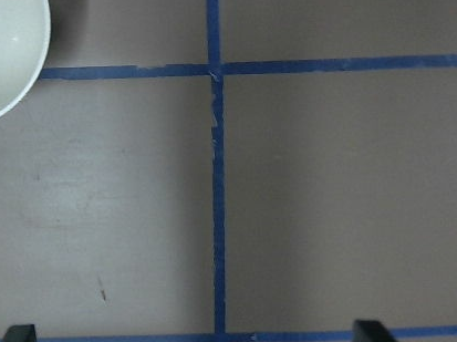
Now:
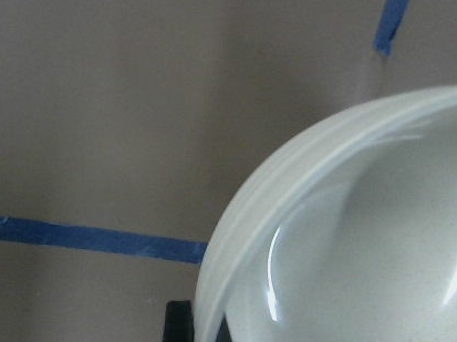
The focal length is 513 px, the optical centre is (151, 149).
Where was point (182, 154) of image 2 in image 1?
[433, 8]
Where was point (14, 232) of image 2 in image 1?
[356, 66]
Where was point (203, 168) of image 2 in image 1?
[446, 14]
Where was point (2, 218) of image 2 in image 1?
[349, 59]
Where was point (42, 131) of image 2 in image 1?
[363, 11]
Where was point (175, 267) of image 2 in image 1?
[439, 70]
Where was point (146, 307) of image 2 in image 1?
[427, 95]
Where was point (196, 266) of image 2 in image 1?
[450, 68]
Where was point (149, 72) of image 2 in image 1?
out of view
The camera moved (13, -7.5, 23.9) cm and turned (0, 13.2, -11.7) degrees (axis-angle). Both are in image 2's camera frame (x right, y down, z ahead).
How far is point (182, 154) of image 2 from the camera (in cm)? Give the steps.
In image 1: (433, 8)
Lens distortion: small
With the camera's turn undone = (433, 8) rotated by (0, -13.2, 11.7) degrees = (315, 64)
Disparity in x = 315 − 182 = 133 px
Pixels from centre = 315 − 151 = 164 px
Depth = (focal length × move right − pixels from centre × move ahead) ÷ disparity = (513 × 13 − 164 × 23.9) ÷ 133 = (6669 − 3919.6) ÷ 133 = 2749.4 ÷ 133 = 20.7 cm
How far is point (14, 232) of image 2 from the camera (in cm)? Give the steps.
In image 1: (356, 66)
Lens distortion: small
With the camera's turn undone = (356, 66) rotated by (0, -13.2, 11.7) degrees = (241, 100)
Disparity in x = 241 − 14 = 227 px
Pixels from centre = 241 − 151 = 90 px
Depth = (focal length × move right − pixels from centre × move ahead) ÷ disparity = (513 × 13 − 90 × 23.9) ÷ 227 = (6669 − 2151) ÷ 227 = 4518 ÷ 227 = 19.9 cm
